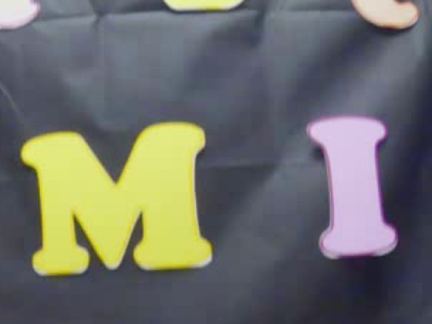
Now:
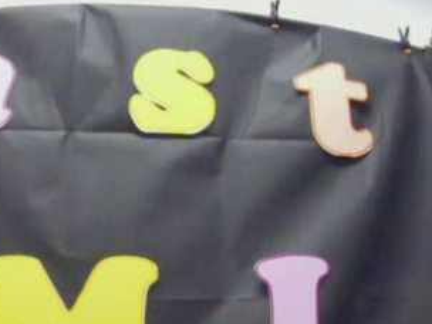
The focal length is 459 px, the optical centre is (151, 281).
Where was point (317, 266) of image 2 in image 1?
[374, 129]
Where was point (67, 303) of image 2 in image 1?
[113, 176]
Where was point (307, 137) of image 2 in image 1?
[348, 7]
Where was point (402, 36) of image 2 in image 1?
out of view
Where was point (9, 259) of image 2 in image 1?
[50, 138]
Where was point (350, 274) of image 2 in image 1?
[409, 144]
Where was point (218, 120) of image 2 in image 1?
out of view
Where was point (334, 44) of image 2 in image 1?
out of view
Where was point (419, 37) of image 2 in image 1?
out of view
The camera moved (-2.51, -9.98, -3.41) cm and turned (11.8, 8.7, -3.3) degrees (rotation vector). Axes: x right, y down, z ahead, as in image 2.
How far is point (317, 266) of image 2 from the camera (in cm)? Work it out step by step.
Match in image 1: (374, 129)
Lens distortion: too large to triangulate
Depth by eye ≈ 90.7 cm
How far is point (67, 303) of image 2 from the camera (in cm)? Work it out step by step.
Match in image 1: (113, 176)
Lens distortion: too large to triangulate
Depth by eye ≈ 88.0 cm
